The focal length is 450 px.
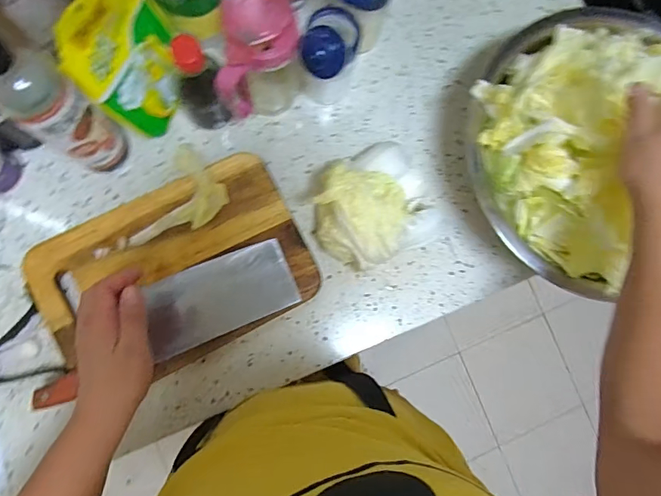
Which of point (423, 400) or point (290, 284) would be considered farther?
point (423, 400)

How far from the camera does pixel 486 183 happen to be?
497mm

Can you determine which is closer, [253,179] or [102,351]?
[102,351]

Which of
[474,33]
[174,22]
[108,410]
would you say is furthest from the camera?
[474,33]

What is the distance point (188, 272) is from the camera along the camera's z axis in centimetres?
52.0

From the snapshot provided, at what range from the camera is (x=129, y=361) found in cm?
36.2

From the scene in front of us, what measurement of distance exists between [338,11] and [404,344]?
109.0 cm

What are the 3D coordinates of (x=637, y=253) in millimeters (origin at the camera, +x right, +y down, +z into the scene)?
(261, 5, 372)

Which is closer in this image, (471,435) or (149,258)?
(149,258)

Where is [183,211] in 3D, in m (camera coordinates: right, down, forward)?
(-0.166, -0.041, 0.508)

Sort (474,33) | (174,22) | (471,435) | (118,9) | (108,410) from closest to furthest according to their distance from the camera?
(108,410) < (118,9) < (174,22) < (474,33) < (471,435)

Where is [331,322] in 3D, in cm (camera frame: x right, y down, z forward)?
(0.1, 9.3, 55.8)

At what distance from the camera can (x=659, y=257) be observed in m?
0.36

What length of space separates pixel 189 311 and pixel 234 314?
51 mm

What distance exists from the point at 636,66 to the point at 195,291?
524 millimetres

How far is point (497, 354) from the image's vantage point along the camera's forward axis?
53.86 inches

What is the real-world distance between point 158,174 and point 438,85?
0.39 meters

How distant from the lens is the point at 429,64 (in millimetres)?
611

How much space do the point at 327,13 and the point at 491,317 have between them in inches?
44.42

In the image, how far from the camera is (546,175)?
1.470 ft

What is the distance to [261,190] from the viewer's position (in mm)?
545

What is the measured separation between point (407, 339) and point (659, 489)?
1.11 meters

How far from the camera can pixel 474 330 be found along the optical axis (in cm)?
137.0
